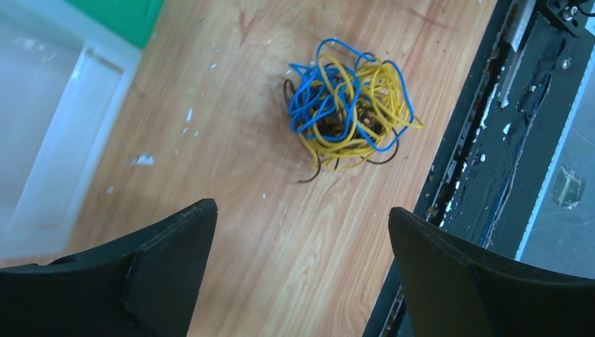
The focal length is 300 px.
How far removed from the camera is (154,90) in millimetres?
199

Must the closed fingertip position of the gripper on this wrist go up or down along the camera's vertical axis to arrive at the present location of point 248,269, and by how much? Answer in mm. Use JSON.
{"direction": "down", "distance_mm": 57}

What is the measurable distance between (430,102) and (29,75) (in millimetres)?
296

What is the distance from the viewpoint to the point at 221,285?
8.97 inches

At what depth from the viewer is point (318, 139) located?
195 millimetres

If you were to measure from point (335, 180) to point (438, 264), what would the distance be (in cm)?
16.2

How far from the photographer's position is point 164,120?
7.99 inches

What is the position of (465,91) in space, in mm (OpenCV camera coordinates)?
(161, -79, 297)

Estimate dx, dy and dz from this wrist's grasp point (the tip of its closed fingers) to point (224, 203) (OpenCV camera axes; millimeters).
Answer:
(-57, 5, 73)

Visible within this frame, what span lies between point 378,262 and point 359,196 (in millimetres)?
67

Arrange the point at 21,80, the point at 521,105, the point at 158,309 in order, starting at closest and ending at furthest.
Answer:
the point at 158,309
the point at 21,80
the point at 521,105

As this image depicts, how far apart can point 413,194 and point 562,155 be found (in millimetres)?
215

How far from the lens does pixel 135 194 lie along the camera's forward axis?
7.93 inches

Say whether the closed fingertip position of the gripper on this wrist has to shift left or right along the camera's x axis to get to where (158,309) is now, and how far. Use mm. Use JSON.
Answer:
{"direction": "left", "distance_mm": 44}

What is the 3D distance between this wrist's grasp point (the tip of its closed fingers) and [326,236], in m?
0.11

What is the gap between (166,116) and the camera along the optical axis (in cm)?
20.3

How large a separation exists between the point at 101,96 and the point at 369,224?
0.711 ft

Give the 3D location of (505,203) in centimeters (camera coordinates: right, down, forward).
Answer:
(21.9, 3.4, 32.4)

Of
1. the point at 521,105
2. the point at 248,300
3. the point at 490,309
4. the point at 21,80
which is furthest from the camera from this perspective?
the point at 521,105

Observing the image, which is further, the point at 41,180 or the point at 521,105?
the point at 521,105

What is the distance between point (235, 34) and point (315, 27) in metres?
0.06

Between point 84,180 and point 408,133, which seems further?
point 408,133

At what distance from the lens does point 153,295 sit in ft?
0.29

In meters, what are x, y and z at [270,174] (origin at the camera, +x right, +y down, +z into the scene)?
(-0.025, 0.002, 0.233)

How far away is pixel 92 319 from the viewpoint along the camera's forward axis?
0.06 meters

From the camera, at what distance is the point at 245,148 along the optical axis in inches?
8.81

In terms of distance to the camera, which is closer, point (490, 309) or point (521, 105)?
point (490, 309)
